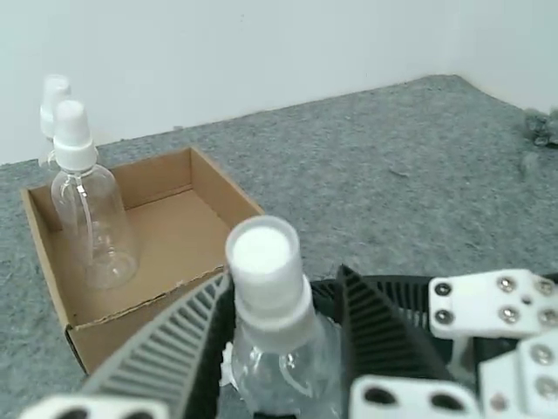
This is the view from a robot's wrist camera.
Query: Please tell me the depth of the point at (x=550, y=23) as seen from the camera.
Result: About 67.3 centimeters from the camera.
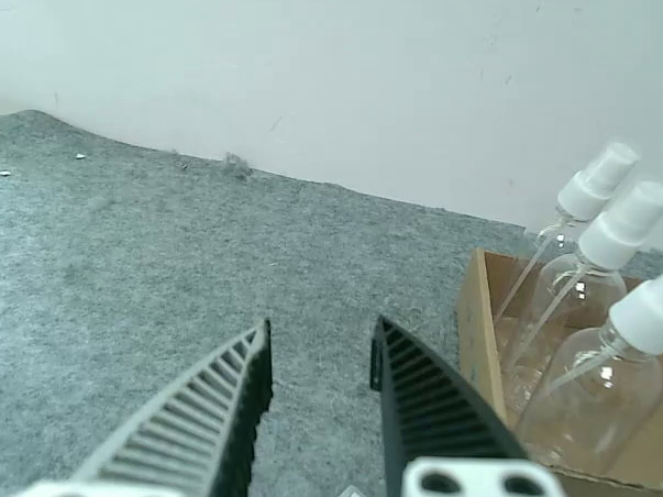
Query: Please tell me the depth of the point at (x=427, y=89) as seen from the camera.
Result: About 52.5 centimeters from the camera.
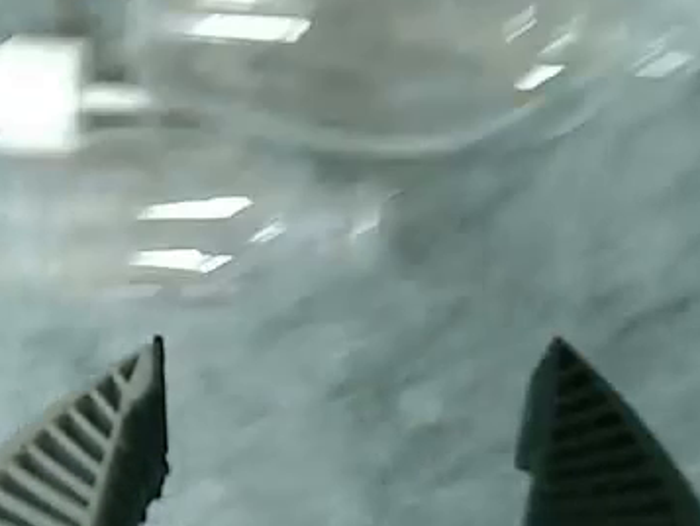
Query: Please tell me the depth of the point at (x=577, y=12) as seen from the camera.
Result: About 19.0 centimeters from the camera.
